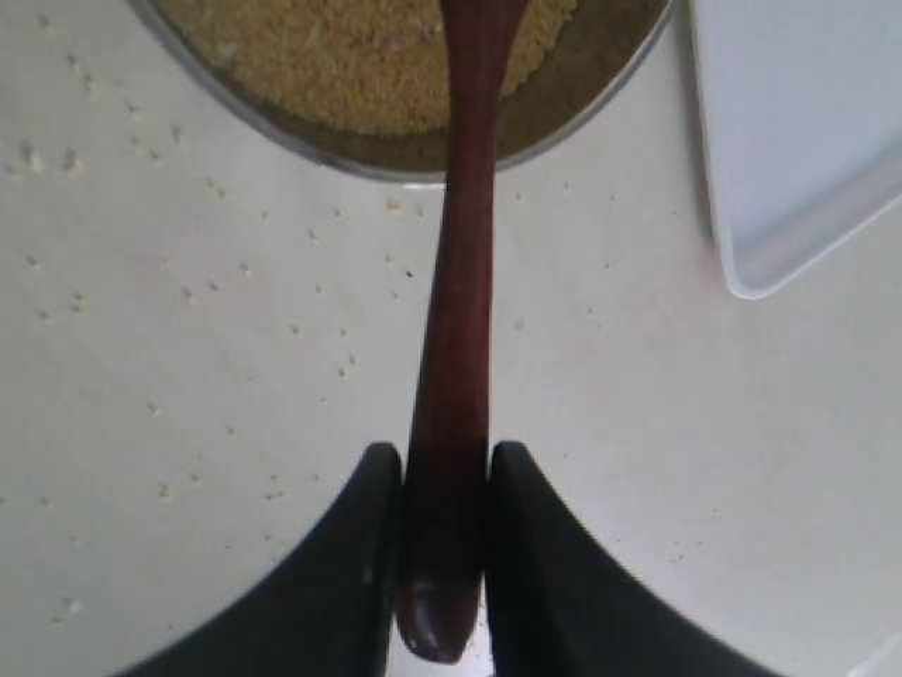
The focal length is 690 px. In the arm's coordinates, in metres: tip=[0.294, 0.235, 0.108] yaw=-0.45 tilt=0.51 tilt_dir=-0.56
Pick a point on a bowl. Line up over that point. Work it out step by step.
Bowl: pixel (584, 71)
Where the gripper would land: (259, 277)
Offset right in the image ≈ 0.070 m
Offset up in the image ≈ 0.063 m
Image right, in the arm's axes = (cos(yaw), sin(yaw)) = (cos(-0.45), sin(-0.45)) = (0.900, -0.435)
Image up, in the arm's axes = (-sin(yaw), cos(yaw)) = (0.435, 0.900)
Move = offset right × image right + offset up × image up = 0.070 × (0.900, -0.435) + 0.063 × (0.435, 0.900) = (0.090, 0.026) m
New position = tip + move = (0.294, 0.235) + (0.090, 0.026) = (0.384, 0.261) m
Length of the move = √(0.090² + 0.026²) = 0.094 m
Lined up before the move (within 0.02 m)? 0.094 ≥ 0.02, so no
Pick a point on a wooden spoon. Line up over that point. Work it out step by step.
Wooden spoon: pixel (448, 436)
Where the gripper would land: (259, 277)
Offset right in the image ≈ -0.004 m
Offset up in the image ≈ 0.017 m (measured in the arm's xy plane; from this camera angle, the point appears below the landing spot)
Image right, in the arm's axes = (cos(yaw), sin(yaw)) = (cos(-0.45), sin(-0.45)) = (0.900, -0.435)
Image up, in the arm's axes = (-sin(yaw), cos(yaw)) = (0.435, 0.900)
Move = offset right × image right + offset up × image up = -0.004 × (0.900, -0.435) + 0.017 × (0.435, 0.900) = (0.004, 0.017) m
New position = tip + move = (0.294, 0.235) + (0.004, 0.017) = (0.298, 0.252) m
Length of the move = √(0.004² + 0.017²) = 0.017 m
Lined up before the move (within 0.02 m)? 0.017 < 0.02, so yes
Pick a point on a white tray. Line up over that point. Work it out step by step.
White tray: pixel (799, 76)
Where the gripper would land: (259, 277)
Offset right in the image ≈ 0.233 m
Offset up in the image ≈ 0.053 m
Image right, in the arm's axes = (cos(yaw), sin(yaw)) = (cos(-0.45), sin(-0.45)) = (0.900, -0.435)
Image up, in the arm's axes = (-sin(yaw), cos(yaw)) = (0.435, 0.900)
Move = offset right × image right + offset up × image up = 0.233 × (0.900, -0.435) + 0.053 × (0.435, 0.900) = (0.233, -0.054) m
New position = tip + move = (0.294, 0.235) + (0.233, -0.054) = (0.527, 0.181) m
Length of the move = √(0.233² + (-0.054)²) = 0.239 m
Lined up before the move (within 0.02 m)? 0.239 ≥ 0.02, so no
